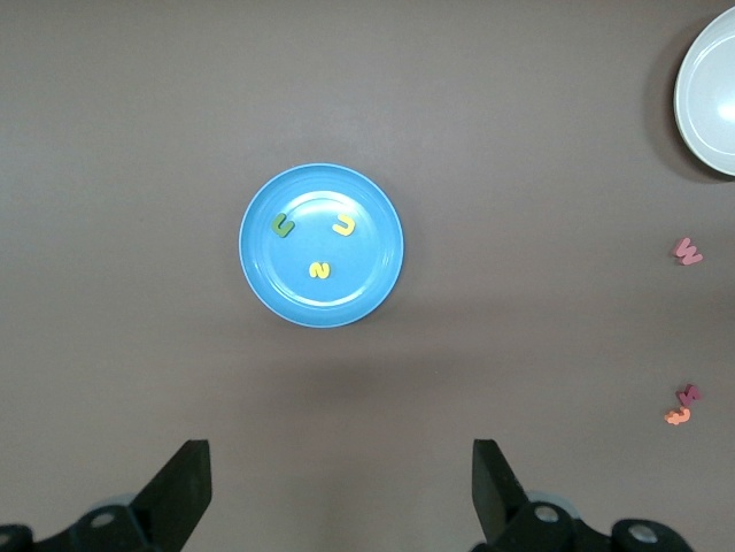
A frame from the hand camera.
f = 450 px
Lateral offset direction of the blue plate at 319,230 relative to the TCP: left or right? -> Left!
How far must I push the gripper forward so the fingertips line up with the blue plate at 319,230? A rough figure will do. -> 39 cm or so.
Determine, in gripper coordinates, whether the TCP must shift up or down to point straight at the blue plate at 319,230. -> Shift up.
